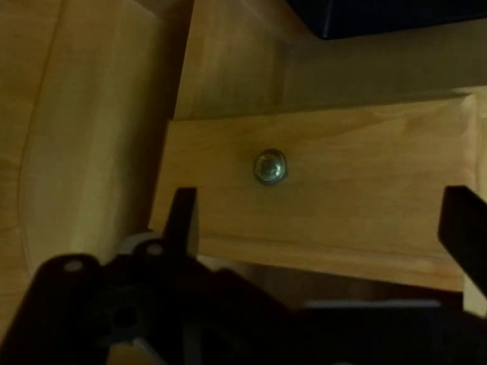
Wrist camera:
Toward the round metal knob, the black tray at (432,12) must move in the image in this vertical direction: down.
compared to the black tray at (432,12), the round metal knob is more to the left in this shot.
